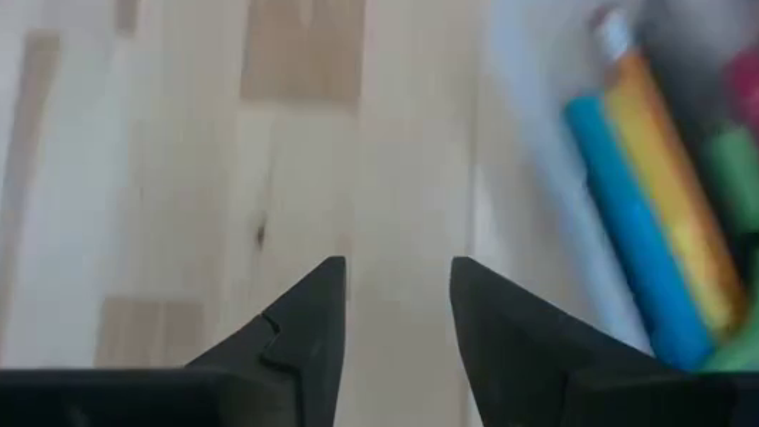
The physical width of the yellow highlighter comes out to 19 mm.
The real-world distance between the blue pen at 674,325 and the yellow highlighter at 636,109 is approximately 76 mm.
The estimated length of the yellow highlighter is 120 mm.
